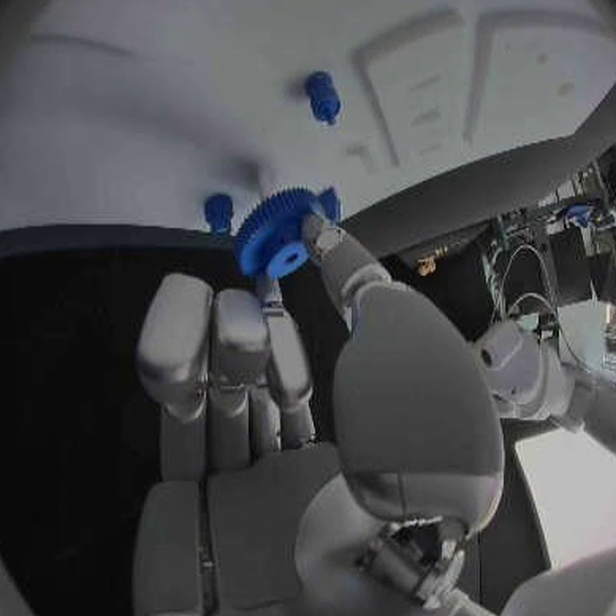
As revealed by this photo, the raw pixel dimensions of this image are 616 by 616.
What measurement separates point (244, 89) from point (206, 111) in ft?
0.07

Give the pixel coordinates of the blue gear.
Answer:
(274, 231)

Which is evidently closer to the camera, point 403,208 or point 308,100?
point 308,100

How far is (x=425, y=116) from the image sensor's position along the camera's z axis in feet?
0.35

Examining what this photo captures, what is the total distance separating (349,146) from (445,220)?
371 millimetres

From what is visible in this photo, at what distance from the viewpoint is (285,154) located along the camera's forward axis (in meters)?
0.13

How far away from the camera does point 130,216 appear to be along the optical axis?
11.8 cm

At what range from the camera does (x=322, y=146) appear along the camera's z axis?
0.424 feet

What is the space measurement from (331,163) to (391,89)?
0.07 metres

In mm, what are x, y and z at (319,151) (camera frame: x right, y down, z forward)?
(7, -86, 133)

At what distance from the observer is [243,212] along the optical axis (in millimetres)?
179

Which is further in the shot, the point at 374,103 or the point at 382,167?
the point at 382,167

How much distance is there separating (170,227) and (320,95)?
142 millimetres

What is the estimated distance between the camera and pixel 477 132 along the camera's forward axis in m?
0.12

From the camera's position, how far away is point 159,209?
5.06 inches

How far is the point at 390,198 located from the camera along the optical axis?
0.24 m

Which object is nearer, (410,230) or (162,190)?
(162,190)

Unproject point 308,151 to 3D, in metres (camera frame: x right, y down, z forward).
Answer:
(-0.001, -0.085, 0.131)
